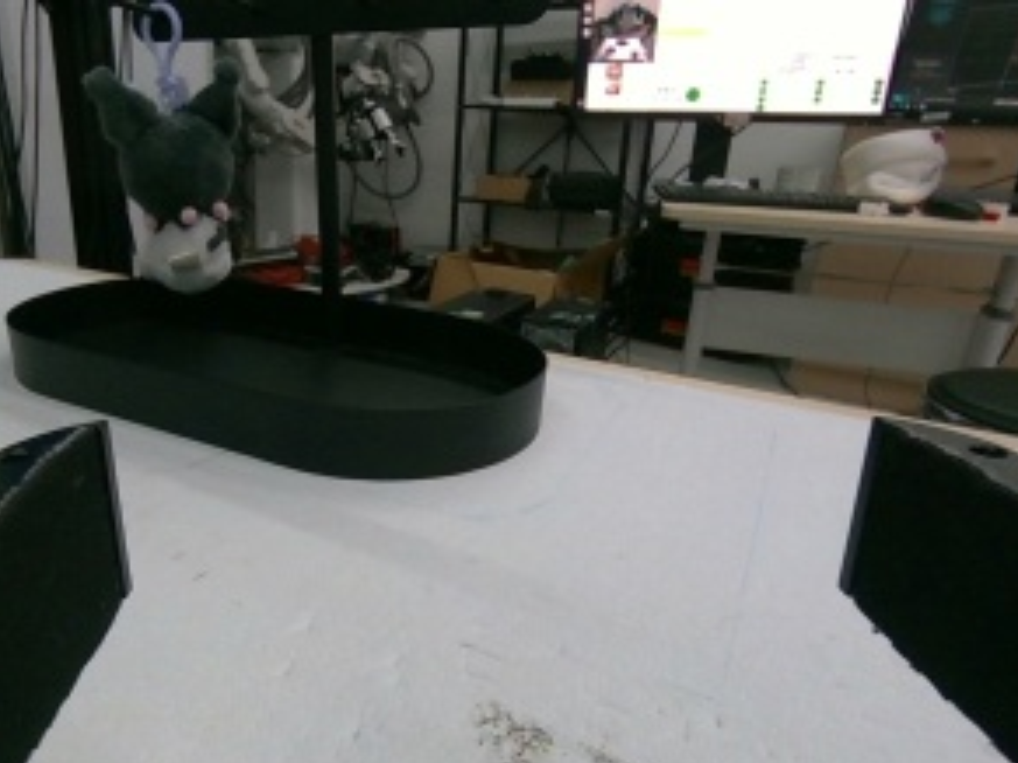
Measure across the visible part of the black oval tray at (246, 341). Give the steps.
True size ≈ 25.3 cm
Edges: (12, 333), (537, 419)
Size in pixels = sqrt((537 - 12)^2 + (419 - 333)^2) = 532 px
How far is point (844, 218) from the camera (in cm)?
124.4
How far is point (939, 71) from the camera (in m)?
1.451
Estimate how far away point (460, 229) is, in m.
3.442
